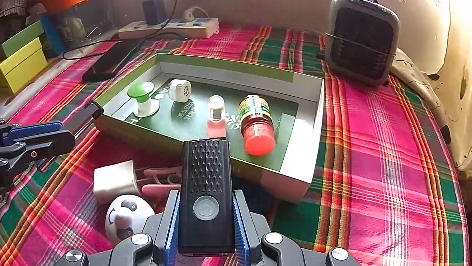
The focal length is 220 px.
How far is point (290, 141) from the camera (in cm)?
21.2
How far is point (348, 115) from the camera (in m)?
0.233
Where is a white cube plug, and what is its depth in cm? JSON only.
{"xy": [116, 182], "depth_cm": 17.7}
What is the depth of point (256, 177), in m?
0.165
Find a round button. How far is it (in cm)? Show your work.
Pixel: (206, 207)
Edges: (197, 198), (214, 218)
Span in the image = √((214 − 197)² + (218 − 198)²) = 26 px
Actual span ≈ 1.3 cm
Depth = focal length × actual span / span in the image = 220 × 1.3 / 26 = 11.0 cm
